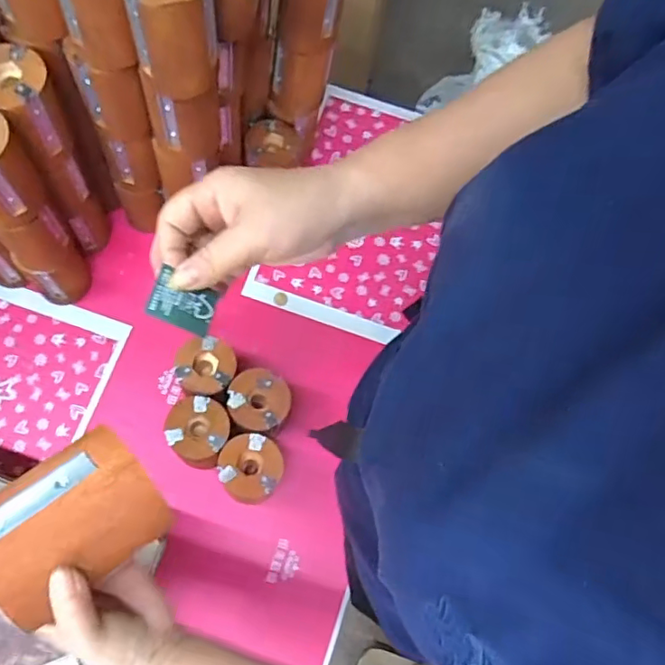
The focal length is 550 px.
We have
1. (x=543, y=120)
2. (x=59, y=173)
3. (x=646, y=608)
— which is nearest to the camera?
(x=646, y=608)

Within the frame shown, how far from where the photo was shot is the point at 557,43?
0.34m

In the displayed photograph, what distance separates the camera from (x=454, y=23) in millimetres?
1773

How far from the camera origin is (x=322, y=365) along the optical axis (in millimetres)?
822

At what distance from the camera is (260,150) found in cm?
80.8

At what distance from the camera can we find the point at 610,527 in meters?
0.16

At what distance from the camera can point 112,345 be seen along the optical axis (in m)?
0.76

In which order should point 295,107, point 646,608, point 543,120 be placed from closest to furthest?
1. point 646,608
2. point 543,120
3. point 295,107

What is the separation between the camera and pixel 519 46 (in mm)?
1252

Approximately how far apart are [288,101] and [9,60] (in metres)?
0.37

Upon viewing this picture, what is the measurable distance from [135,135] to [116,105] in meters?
0.05

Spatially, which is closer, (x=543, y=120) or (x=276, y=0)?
(x=543, y=120)

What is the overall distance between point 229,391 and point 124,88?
0.35m

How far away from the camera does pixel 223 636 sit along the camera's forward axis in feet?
2.08

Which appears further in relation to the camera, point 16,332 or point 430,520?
point 16,332

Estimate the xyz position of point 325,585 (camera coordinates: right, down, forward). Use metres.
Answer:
(-0.010, 0.332, 0.688)

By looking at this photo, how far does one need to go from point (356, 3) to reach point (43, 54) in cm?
77.0

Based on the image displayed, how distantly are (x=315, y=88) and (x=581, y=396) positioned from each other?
0.70 meters

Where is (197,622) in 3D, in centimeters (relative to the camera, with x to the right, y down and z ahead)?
(-16.9, 36.4, 63.5)

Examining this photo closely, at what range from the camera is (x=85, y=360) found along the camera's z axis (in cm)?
74.9

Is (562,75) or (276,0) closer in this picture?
(562,75)

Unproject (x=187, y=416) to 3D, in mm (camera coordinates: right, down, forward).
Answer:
(-181, 105, 653)

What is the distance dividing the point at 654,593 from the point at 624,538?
1.5 cm
